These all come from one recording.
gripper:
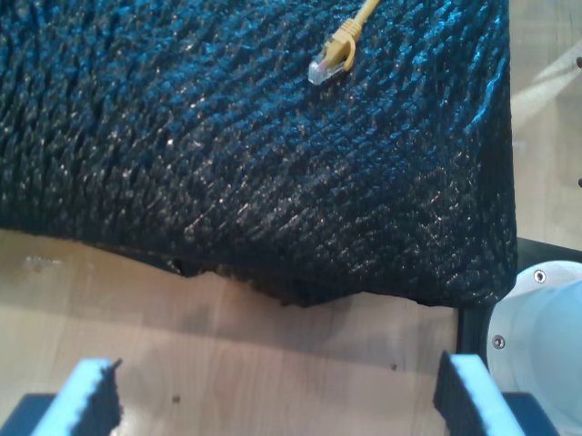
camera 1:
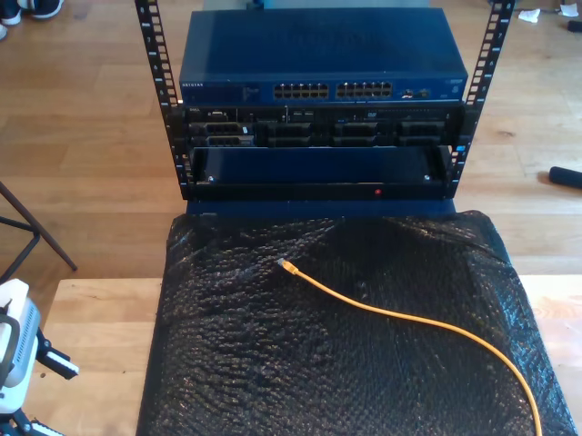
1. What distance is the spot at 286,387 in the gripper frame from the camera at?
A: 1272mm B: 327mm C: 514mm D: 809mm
B
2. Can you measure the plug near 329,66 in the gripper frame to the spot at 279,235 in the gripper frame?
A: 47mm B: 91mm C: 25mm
B
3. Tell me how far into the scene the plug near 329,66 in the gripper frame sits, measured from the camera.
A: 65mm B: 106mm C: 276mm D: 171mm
C
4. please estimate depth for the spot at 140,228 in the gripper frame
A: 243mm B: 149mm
A
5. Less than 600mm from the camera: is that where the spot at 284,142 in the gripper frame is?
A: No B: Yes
B
